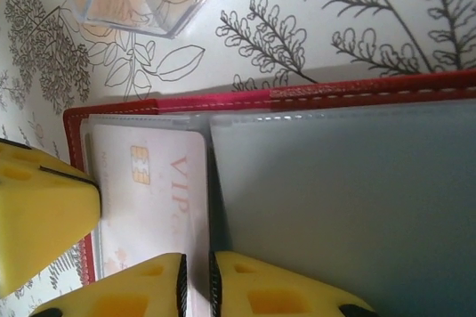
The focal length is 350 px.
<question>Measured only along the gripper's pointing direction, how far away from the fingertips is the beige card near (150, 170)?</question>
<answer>2.1 cm forward.</answer>
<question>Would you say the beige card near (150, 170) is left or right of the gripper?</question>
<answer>Left!</answer>
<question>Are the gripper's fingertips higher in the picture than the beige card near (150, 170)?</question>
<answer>No.</answer>
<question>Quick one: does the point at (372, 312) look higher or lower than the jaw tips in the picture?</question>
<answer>Lower.</answer>
